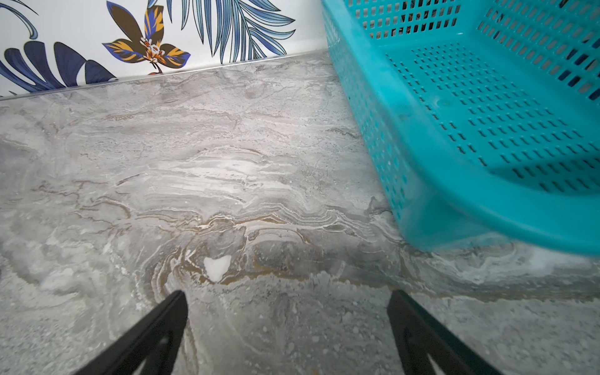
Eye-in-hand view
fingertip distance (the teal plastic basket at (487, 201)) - 8.0 cm
